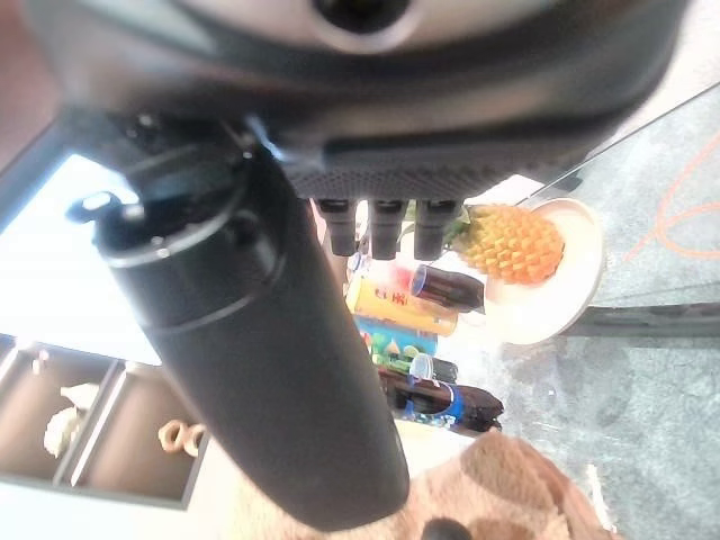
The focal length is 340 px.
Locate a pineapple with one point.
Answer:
(513, 242)

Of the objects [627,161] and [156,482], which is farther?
[156,482]

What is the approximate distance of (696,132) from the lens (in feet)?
1.663

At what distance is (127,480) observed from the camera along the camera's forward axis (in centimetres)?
123.1

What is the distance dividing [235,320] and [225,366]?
0.036 feet

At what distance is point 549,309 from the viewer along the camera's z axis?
409 mm

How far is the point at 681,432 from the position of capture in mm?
438

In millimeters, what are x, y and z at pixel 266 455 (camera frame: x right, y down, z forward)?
(-22, 42, 81)

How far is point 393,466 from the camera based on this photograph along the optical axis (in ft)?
0.341

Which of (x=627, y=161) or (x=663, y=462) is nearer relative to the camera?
(x=663, y=462)

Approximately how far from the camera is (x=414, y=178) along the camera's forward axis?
0.224ft

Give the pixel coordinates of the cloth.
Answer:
[506,495]

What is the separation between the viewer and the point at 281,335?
6.9 cm

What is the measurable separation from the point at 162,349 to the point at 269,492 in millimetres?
50

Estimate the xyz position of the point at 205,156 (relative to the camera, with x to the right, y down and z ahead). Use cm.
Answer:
(-2.4, -1.9, 5.4)

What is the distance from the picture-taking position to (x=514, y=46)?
0.045m

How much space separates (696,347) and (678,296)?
7.0 centimetres

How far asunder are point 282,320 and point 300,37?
0.046 m

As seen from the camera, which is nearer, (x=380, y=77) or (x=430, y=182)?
(x=380, y=77)
